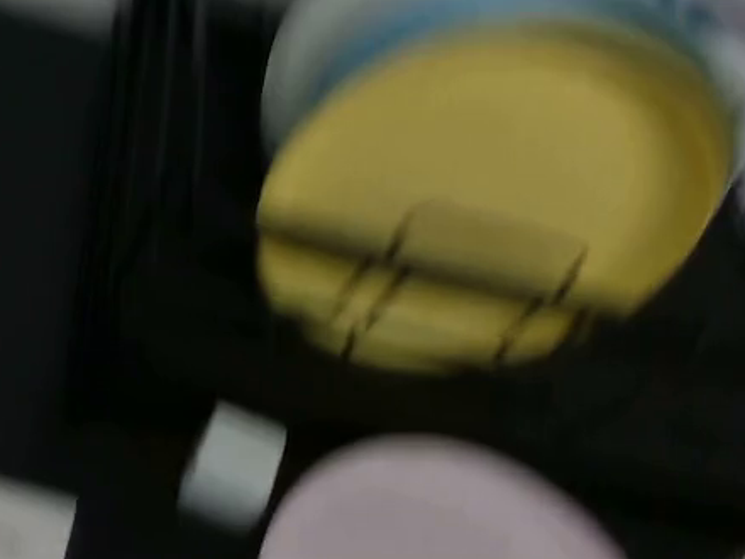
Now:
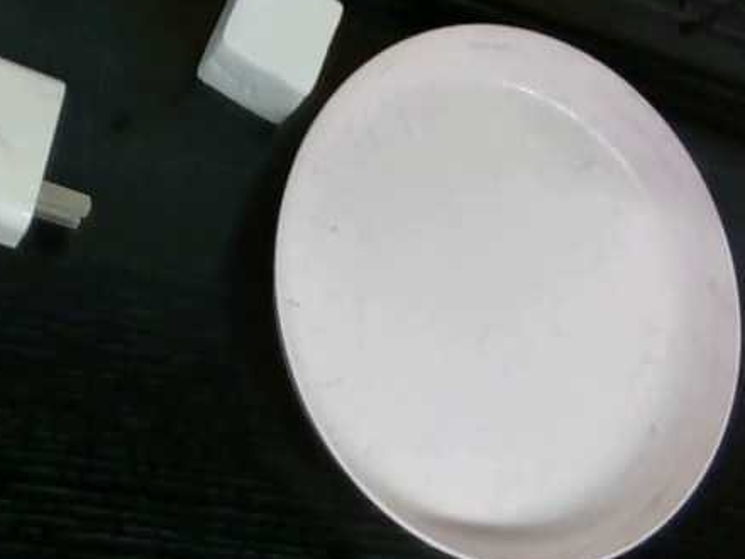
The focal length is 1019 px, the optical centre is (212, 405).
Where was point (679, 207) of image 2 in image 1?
out of view
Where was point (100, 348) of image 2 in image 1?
out of view
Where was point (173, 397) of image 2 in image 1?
out of view
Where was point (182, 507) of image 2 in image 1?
out of view
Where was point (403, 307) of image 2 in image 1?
out of view
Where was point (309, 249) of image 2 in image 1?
out of view
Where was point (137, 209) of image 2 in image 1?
out of view
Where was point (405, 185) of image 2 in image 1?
out of view
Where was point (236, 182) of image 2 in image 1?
out of view
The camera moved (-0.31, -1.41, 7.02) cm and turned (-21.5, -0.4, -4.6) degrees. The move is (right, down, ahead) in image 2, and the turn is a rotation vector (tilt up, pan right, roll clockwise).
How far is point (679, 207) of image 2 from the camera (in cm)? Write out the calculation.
Same point in image 1: out of view, so can't triangulate
Depth by eye ≈ 40.4 cm
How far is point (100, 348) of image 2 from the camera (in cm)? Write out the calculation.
Same point in image 1: out of view, so can't triangulate
Depth by eye ≈ 32.2 cm
